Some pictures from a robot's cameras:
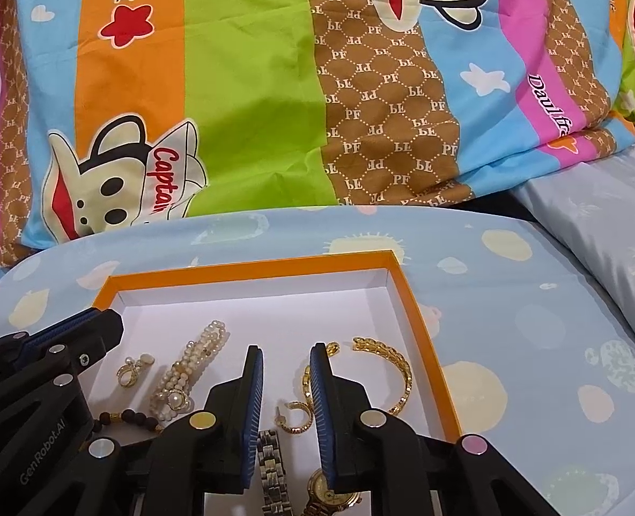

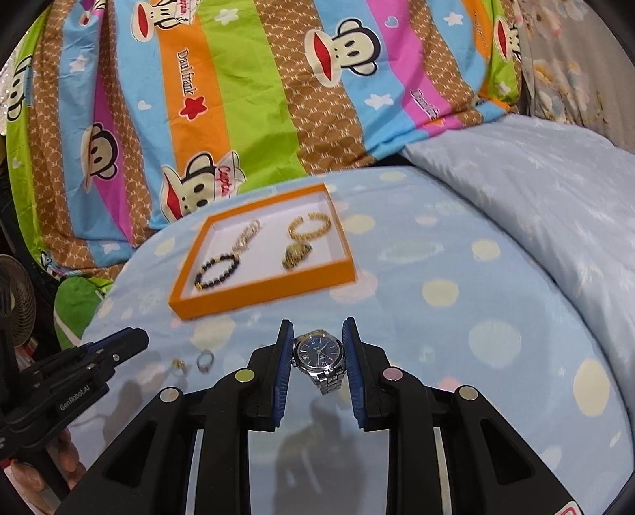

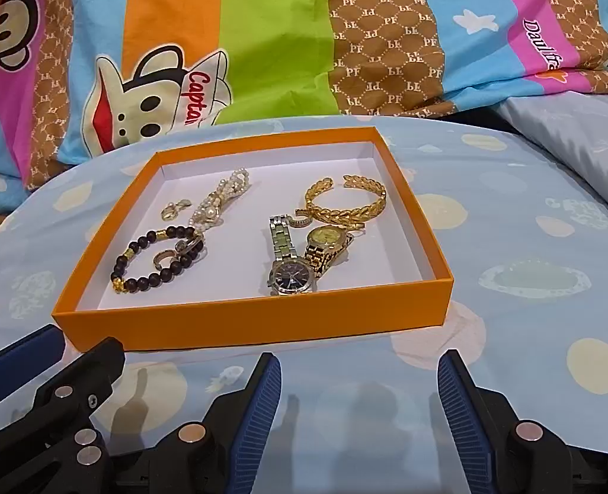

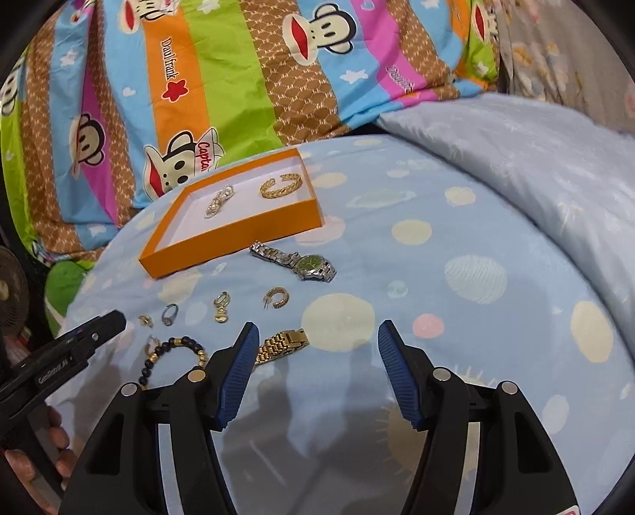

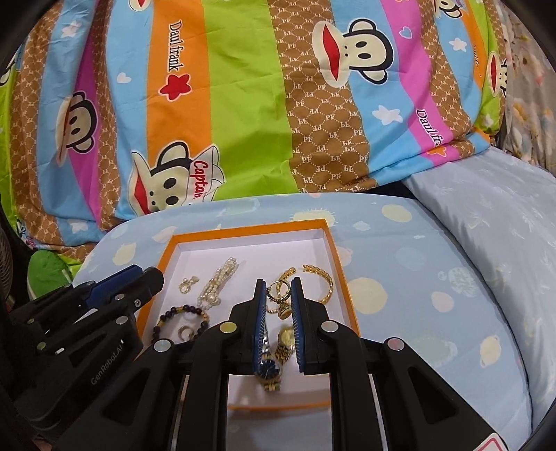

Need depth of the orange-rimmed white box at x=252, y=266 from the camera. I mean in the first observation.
218 millimeters
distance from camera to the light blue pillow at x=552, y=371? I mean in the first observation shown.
163 millimeters
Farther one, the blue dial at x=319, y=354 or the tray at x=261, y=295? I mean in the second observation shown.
the tray
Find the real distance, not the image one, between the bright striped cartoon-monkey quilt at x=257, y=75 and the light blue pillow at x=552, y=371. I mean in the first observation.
364 millimeters
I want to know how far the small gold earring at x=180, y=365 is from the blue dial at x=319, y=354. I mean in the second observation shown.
183 millimeters
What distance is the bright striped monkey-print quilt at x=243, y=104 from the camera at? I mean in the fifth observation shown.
346 millimeters
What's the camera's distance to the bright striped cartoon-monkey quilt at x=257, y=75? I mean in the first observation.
308 millimeters
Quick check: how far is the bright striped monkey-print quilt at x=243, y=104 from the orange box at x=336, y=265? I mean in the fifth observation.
328 millimeters
